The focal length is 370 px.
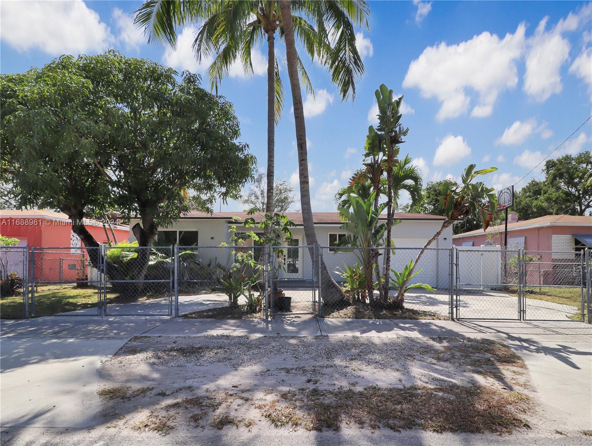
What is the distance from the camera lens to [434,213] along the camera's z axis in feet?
127

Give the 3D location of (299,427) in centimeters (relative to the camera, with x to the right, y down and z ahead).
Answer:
(4, 210, 375)

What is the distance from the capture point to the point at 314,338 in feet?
23.8

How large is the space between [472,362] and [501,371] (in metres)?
0.45

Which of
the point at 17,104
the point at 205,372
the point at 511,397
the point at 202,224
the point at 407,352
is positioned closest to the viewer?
the point at 511,397

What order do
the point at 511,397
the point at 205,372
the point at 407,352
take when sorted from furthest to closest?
the point at 407,352
the point at 205,372
the point at 511,397

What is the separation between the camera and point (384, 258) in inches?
408

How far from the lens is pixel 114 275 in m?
12.6

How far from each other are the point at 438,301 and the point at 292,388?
979 centimetres

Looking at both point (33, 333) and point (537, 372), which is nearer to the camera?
point (537, 372)

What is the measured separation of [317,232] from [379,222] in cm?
306

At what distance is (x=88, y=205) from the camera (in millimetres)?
12289

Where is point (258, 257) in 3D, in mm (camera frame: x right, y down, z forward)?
(-1474, 1342, 14414)

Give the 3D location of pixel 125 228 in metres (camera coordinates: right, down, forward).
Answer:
(-11.90, 0.40, 25.45)

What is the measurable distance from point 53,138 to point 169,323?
5.38 metres

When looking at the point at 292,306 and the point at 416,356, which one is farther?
the point at 292,306

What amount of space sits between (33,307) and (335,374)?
825 cm

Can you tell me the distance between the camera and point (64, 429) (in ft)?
12.3

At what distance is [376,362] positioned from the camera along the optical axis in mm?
5766

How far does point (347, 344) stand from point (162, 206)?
8.43 meters

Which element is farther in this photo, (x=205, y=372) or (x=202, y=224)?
(x=202, y=224)

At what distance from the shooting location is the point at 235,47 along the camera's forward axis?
1198 cm

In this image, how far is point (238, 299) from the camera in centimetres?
1084
